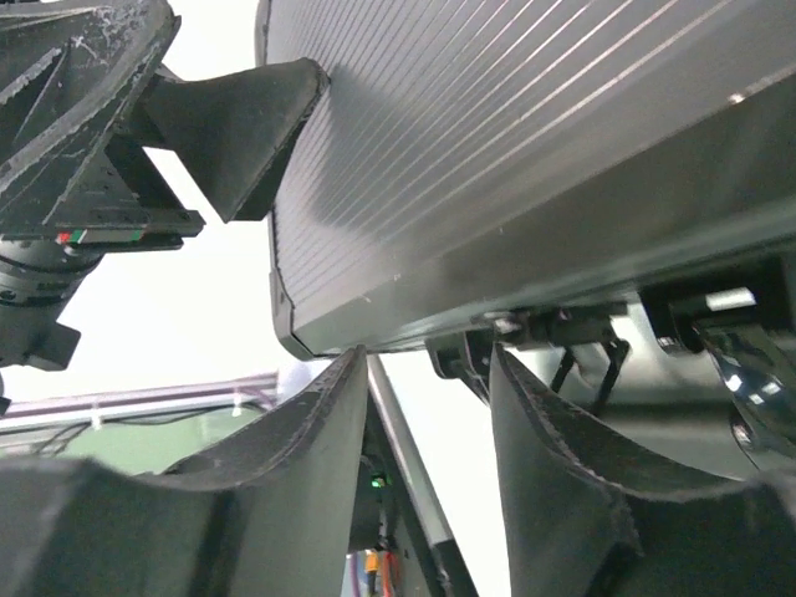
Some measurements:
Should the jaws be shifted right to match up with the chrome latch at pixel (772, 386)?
yes
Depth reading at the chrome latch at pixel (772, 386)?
about 12.4 cm
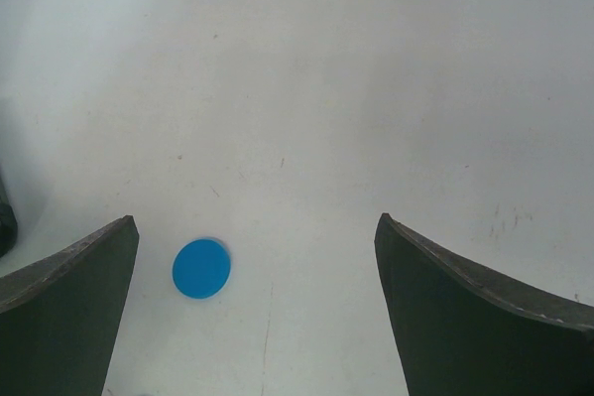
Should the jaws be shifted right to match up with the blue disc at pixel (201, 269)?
no
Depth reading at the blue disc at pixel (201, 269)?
about 35.7 cm
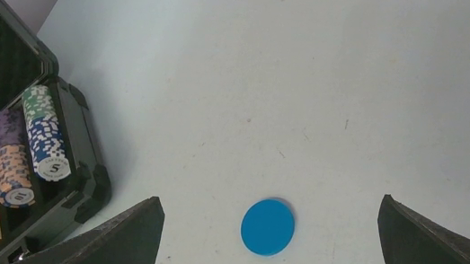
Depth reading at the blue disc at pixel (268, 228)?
about 34.2 cm
